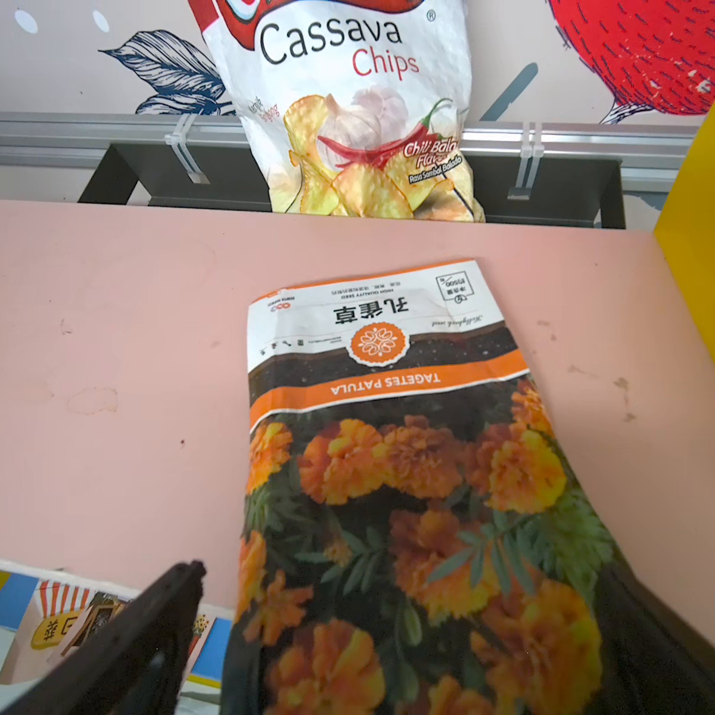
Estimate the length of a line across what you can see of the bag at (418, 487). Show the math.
Actual size: about 10.4 cm
Opposite edges: (246, 487), (580, 487)
Size in pixels = 580 - 246 = 334 px
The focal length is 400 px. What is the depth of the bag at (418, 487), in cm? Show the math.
Distance from the camera = focal length * actual size / size in pixels = 400 * 10.4 / 334 = 12.5 cm
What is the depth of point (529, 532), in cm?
11.5
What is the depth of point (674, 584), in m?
0.11
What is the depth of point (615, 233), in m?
0.22
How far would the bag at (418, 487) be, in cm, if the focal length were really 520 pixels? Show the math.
Distance from the camera = focal length * actual size / size in pixels = 520 * 10.4 / 334 = 16.2 cm
